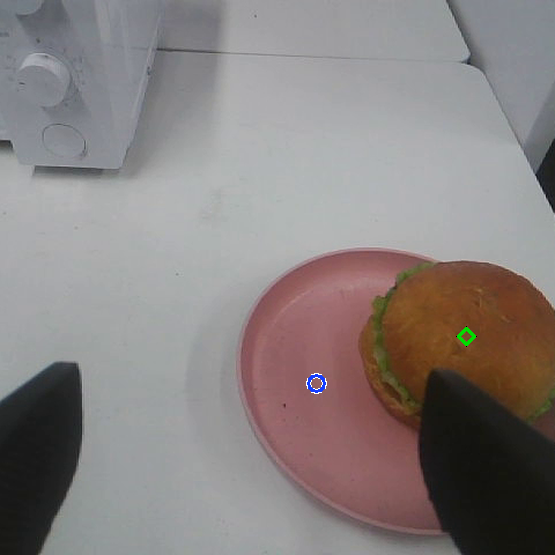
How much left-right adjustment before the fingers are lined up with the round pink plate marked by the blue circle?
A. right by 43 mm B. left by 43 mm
A
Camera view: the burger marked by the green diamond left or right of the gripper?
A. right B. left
A
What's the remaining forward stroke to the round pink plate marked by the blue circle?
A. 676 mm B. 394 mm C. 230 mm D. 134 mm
C
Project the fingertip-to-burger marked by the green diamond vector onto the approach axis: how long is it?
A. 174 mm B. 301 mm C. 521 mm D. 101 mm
A
